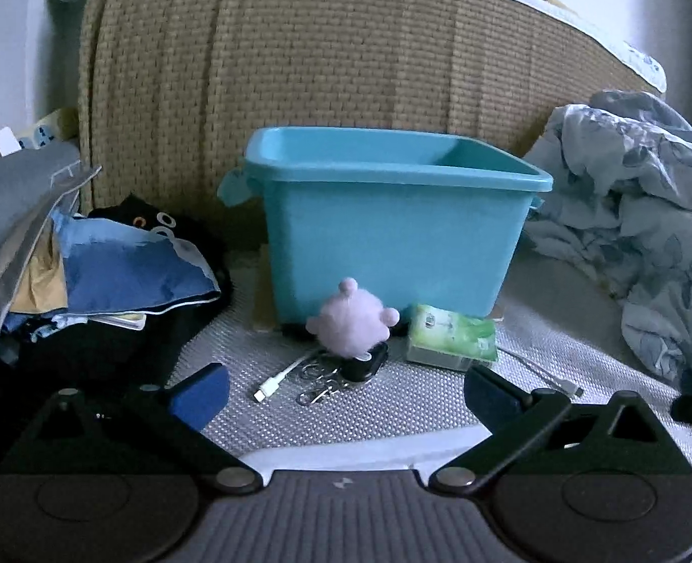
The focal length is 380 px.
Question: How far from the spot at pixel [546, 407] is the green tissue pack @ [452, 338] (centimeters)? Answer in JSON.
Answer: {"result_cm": 21.3}

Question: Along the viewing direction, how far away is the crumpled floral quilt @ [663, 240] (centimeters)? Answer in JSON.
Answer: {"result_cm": 29.8}

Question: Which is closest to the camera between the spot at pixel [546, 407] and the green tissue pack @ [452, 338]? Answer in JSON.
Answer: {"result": "spot at pixel [546, 407]"}

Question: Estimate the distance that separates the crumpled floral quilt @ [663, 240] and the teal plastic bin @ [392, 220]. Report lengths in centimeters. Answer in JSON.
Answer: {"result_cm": 30.9}

